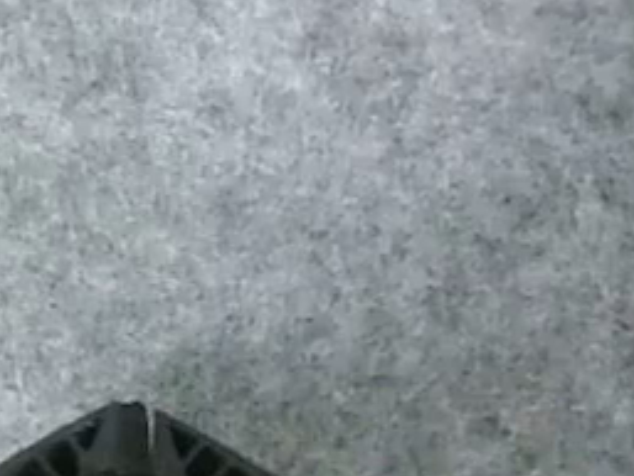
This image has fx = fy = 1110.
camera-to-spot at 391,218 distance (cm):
14.4
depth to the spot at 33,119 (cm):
14.3
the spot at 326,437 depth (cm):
14.0
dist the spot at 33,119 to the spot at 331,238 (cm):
4.2
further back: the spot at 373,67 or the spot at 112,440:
spot at 373,67
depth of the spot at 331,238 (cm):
14.3
